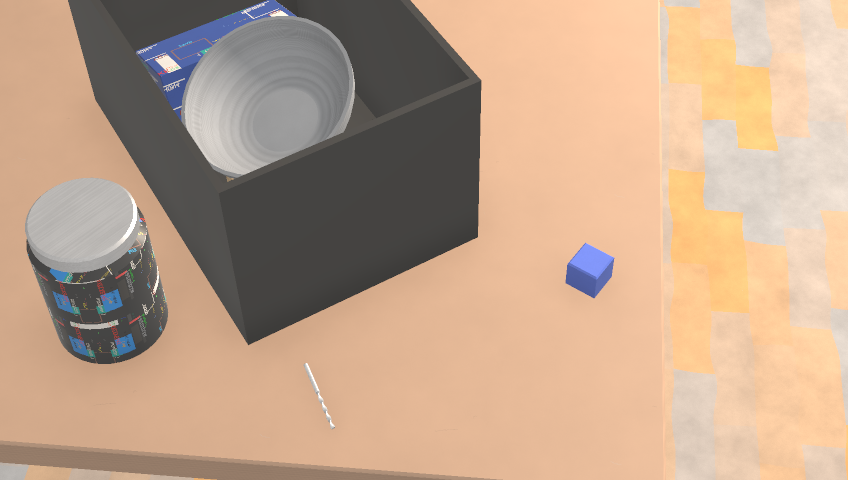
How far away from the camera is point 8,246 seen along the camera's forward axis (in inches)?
43.31

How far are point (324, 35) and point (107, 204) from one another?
216 mm

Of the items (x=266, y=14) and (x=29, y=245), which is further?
(x=266, y=14)

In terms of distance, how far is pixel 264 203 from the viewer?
93.6cm

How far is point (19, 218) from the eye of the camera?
1.118 metres

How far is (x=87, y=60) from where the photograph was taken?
1.153 meters

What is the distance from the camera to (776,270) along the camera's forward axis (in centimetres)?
211.4

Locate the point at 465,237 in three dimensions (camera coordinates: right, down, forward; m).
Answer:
(0.032, -0.002, 1.090)

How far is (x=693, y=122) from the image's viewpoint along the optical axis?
91.06 inches

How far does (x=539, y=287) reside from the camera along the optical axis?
3.498 feet

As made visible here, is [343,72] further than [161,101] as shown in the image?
Yes

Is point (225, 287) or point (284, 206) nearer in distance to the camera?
point (284, 206)

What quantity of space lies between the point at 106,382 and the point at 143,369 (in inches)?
1.10

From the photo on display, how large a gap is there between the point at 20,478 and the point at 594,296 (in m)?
1.124

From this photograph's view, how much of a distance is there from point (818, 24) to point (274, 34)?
161.0cm

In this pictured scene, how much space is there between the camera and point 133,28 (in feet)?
3.815

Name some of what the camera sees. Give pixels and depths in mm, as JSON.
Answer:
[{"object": "bowl", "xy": [268, 93], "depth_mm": 1097}, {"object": "jar", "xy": [96, 270], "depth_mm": 946}]

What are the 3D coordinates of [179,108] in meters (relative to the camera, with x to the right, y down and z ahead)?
(-0.193, -0.104, 1.105)
